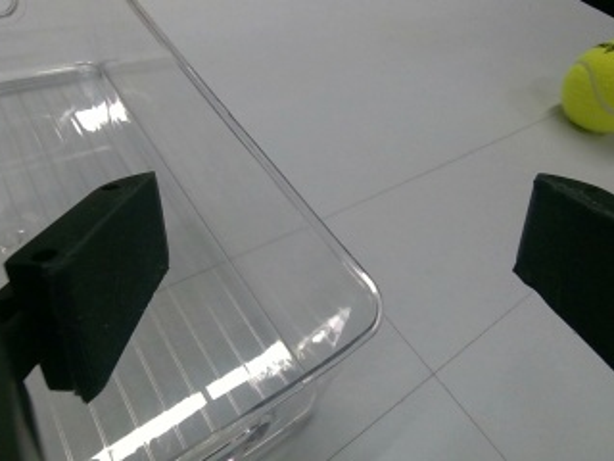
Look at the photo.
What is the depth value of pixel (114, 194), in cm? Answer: Approximately 8.4 centimetres
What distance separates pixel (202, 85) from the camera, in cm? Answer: Approximately 14.9 centimetres
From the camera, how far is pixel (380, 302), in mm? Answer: Approximately 102 millimetres
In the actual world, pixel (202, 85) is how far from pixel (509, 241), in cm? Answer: Approximately 18.1 centimetres
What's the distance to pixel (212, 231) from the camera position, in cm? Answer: Approximately 19.6 centimetres
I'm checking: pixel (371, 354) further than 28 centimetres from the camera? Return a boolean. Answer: False
